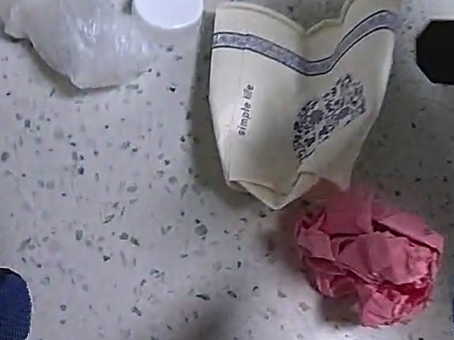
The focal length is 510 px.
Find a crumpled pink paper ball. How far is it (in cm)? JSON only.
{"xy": [366, 262], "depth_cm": 15.7}
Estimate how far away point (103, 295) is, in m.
0.171
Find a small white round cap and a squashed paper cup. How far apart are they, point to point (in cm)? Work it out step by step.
Small white round cap: at (165, 6), depth ≈ 21.7 cm
Squashed paper cup: at (300, 103), depth ≈ 20.8 cm
Difference in the image plane ≈ 7.2 cm
Depth difference = 21.7 − 20.8 = 0.9 cm
Distance = √(difference in the image plane² + depth difference²) = √(7.2² + 0.9²) = 7.3 cm
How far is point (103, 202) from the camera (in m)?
0.186
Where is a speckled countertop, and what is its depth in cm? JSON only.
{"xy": [89, 203], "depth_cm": 18.5}
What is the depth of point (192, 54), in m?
0.223
